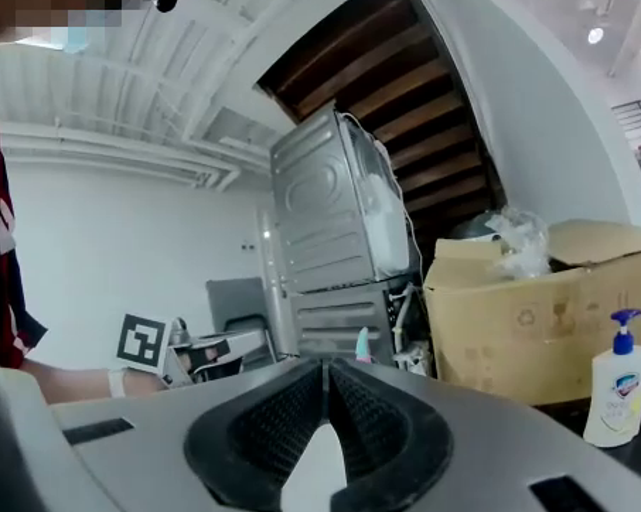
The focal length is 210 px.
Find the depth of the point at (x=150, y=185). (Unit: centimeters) The point at (x=150, y=185) sits about 190.6 centimeters away.
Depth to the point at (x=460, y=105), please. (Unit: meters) The point at (x=460, y=105) sits about 1.243 meters away.
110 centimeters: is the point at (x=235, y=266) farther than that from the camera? yes
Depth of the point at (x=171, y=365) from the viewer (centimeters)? It's about 20.6 centimeters away.
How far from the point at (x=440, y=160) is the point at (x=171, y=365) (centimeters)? Somewhere around 232.5 centimeters.
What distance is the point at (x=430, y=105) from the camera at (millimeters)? Roughly 1376 millimeters.
